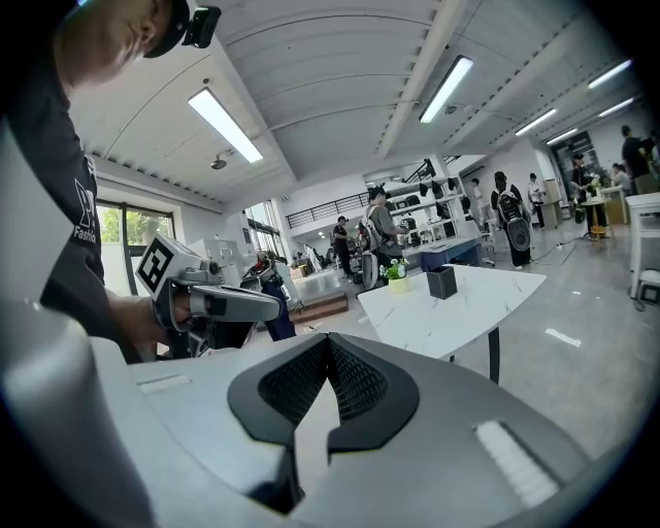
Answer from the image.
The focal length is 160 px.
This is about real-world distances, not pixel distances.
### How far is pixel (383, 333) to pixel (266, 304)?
Estimated: 46.5cm.

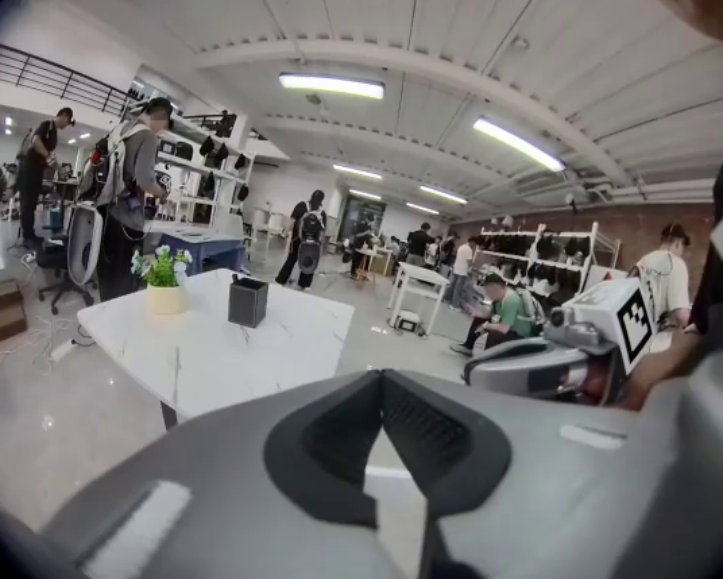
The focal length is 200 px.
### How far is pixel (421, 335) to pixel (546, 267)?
Estimated: 201.0cm.

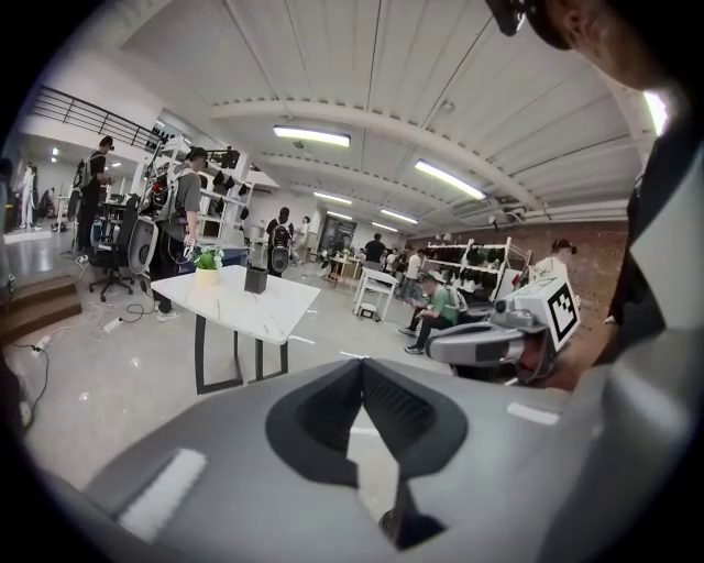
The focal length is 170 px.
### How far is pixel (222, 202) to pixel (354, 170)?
Estimated: 285.1cm.

